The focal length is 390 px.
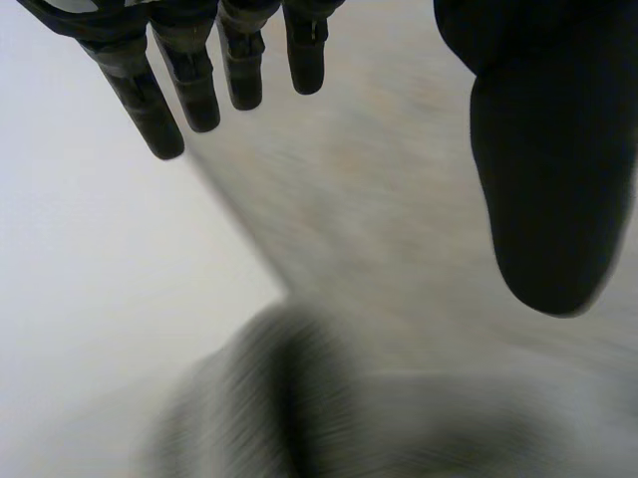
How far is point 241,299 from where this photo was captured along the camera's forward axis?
0.523 metres

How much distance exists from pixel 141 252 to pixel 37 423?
0.707 feet

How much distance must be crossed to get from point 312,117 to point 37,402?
1.556 feet

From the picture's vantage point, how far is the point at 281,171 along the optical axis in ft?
1.825

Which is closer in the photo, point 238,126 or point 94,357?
point 94,357

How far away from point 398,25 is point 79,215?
0.483 metres

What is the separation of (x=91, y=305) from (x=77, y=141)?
0.739 ft

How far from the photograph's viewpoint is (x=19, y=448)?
0.405 metres

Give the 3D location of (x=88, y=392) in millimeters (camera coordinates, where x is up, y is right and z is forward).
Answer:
(-171, -263, 440)

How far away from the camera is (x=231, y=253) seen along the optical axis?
0.544 metres

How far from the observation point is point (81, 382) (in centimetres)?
44.1

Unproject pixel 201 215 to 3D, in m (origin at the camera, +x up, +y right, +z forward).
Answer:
(0.038, -0.167, 0.552)

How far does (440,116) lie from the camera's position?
507mm

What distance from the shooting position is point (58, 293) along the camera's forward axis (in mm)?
460

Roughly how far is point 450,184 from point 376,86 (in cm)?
16.5

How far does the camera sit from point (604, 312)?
1.554ft

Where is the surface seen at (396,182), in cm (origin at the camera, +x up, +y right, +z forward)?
(8.0, 10.2, 52.2)

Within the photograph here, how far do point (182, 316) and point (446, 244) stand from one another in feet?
1.155

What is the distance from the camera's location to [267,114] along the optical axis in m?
0.558
